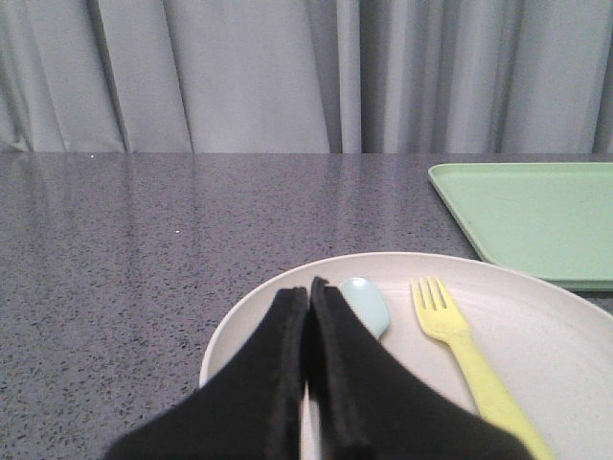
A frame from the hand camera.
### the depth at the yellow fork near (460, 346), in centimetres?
Depth: 24.4 cm.

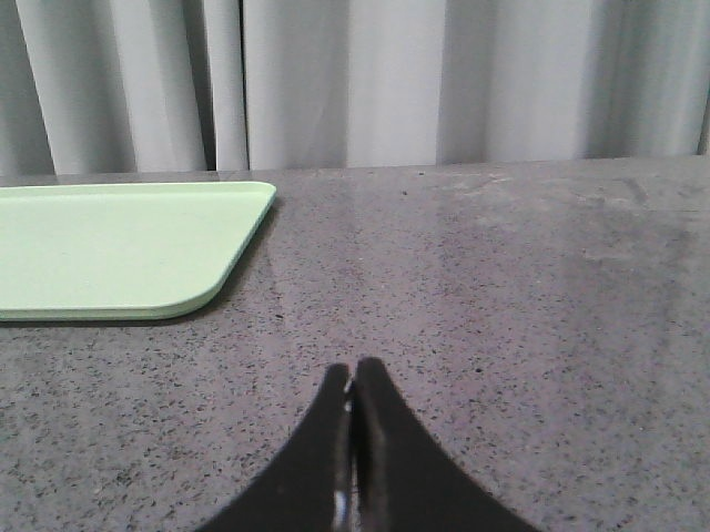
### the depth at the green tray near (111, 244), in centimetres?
Depth: 44.3 cm.

